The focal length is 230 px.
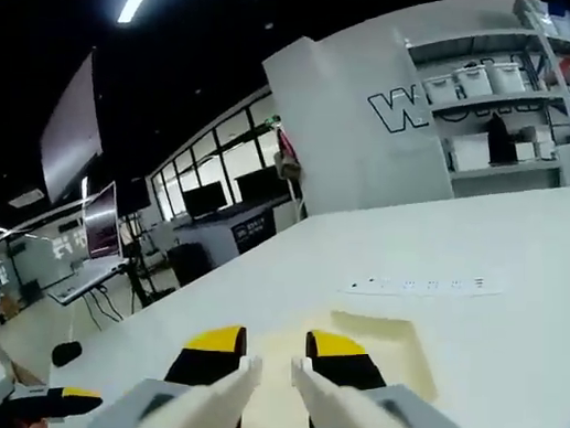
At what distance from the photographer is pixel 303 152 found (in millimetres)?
2676

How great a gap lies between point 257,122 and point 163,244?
2992 mm

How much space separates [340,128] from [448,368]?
2548mm

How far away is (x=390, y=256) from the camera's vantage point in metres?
0.480

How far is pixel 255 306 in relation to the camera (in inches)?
17.13

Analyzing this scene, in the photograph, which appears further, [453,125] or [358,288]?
[453,125]

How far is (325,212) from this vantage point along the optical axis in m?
2.733

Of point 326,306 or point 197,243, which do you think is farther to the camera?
point 197,243

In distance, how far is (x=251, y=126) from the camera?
3.781 m

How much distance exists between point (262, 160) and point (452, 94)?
10.014 feet

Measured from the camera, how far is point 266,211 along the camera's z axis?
249.4 cm

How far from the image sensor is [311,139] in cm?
259.8

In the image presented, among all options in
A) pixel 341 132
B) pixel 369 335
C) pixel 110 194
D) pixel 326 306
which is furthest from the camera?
pixel 341 132

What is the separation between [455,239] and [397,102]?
224.1 cm

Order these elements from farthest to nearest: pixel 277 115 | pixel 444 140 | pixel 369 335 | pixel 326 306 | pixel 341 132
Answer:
pixel 277 115 > pixel 341 132 > pixel 444 140 > pixel 326 306 > pixel 369 335

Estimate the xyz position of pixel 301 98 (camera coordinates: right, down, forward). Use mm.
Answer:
(207, -1362, 2515)

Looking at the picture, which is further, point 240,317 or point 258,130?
point 258,130

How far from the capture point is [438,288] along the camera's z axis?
30.6 centimetres

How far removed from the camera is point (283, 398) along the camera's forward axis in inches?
7.61

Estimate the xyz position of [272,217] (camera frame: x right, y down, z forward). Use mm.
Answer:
(-130, 42, 2533)

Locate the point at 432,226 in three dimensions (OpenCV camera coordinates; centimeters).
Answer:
(41.5, 3.0, 56.0)

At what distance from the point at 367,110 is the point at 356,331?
254.7 cm

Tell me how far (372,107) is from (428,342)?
2567 mm
